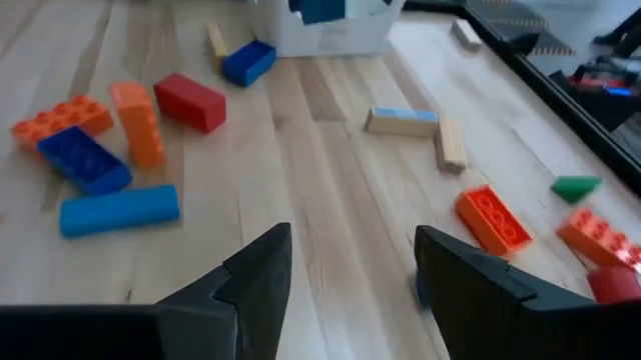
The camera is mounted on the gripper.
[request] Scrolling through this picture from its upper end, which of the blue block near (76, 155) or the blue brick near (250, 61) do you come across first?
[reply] the blue brick
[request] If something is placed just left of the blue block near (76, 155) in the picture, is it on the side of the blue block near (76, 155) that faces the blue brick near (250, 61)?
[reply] no
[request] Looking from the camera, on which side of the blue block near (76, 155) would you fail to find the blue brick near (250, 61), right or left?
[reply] left
